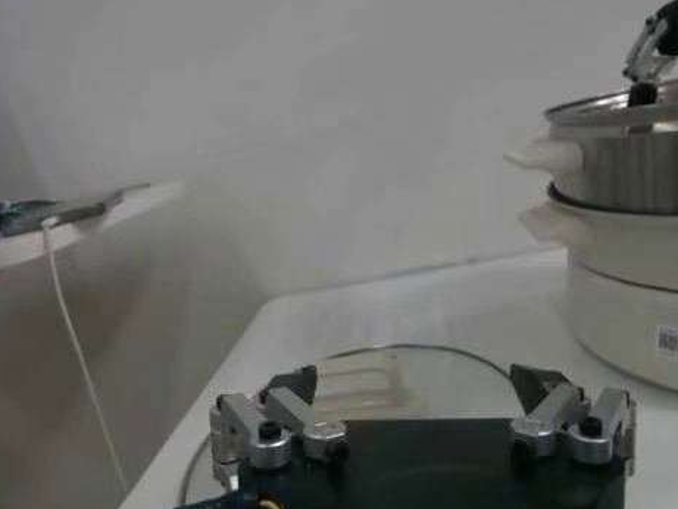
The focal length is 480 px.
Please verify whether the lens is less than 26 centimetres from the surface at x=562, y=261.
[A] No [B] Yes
[A] No

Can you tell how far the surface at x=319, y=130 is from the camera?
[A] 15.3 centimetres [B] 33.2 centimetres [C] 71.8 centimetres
[C] 71.8 centimetres

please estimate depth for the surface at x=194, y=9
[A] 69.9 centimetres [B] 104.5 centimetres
[A] 69.9 centimetres

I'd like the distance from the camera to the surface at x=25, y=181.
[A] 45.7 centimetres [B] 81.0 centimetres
[B] 81.0 centimetres

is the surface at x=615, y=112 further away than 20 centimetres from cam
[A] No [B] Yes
[B] Yes

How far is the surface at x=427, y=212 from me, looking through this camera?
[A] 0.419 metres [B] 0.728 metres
[B] 0.728 metres

